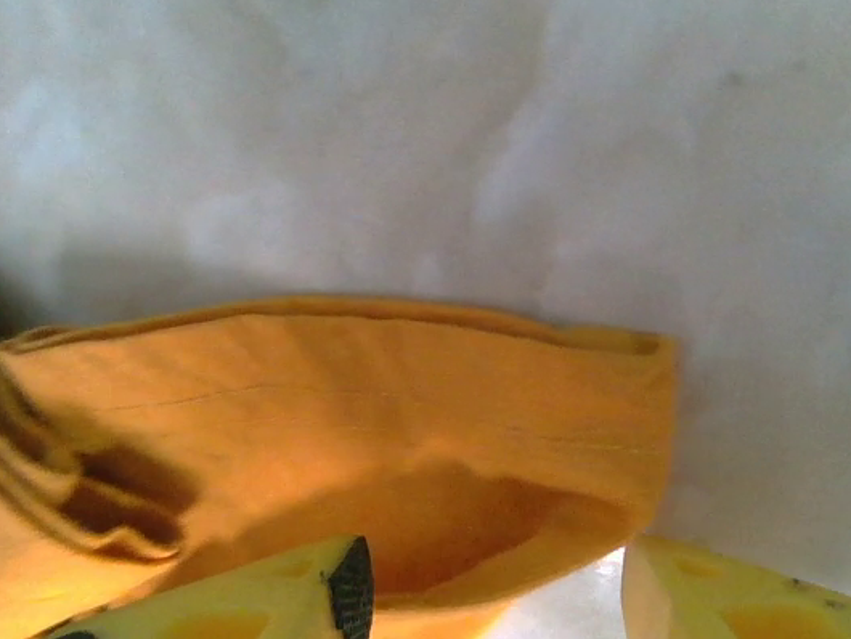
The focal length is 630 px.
[request] How far away from the fingertips is the orange cloth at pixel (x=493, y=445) in m?
[reply] Roughly 0.018 m.
